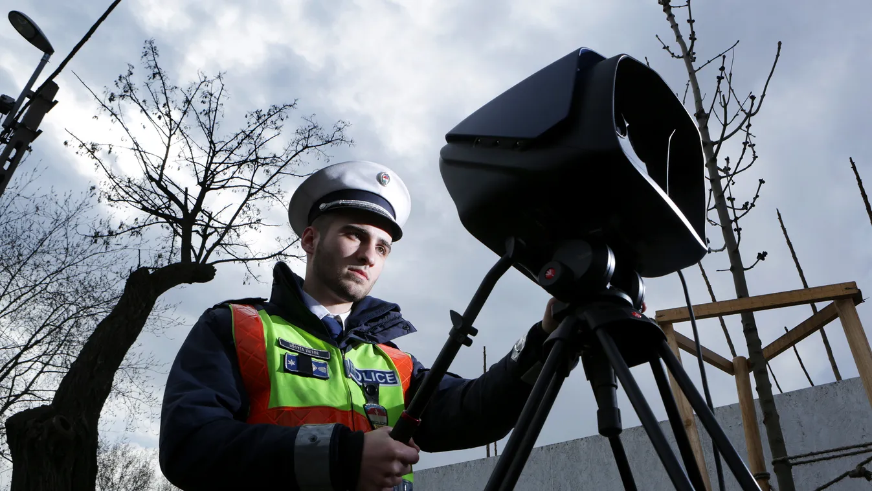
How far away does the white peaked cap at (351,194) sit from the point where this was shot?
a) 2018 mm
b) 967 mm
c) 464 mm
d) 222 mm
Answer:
a)
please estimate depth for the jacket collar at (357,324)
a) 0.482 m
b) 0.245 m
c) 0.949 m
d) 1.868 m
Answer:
d)
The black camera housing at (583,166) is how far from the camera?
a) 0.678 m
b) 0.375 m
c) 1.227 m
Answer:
c)
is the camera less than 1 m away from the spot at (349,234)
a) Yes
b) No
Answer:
b)
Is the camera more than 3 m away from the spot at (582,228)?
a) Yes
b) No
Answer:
b)
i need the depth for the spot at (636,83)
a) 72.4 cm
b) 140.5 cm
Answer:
b)
